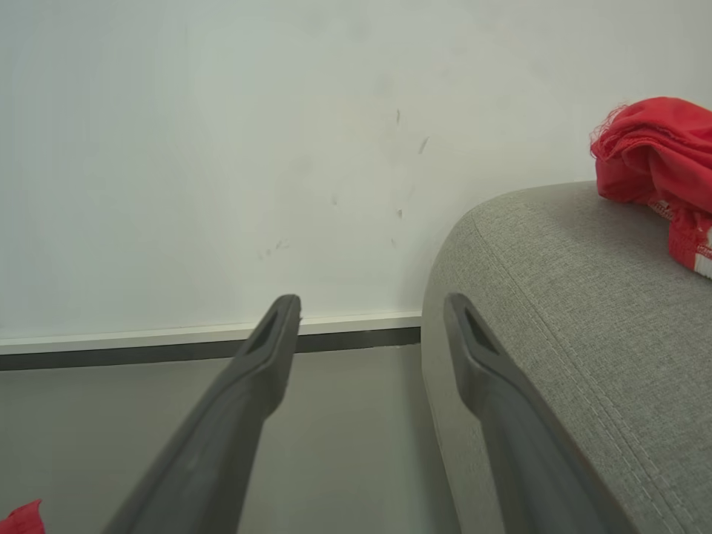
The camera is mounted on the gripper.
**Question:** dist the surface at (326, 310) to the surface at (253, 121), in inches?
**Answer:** 11.7 in

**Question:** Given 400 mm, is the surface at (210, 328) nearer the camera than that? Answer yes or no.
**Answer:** no

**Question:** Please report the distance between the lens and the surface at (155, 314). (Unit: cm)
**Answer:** 60.2 cm

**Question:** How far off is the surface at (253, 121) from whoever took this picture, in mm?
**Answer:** 461 mm

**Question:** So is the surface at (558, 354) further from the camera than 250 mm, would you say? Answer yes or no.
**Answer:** no

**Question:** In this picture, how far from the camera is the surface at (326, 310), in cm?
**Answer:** 60.4 cm

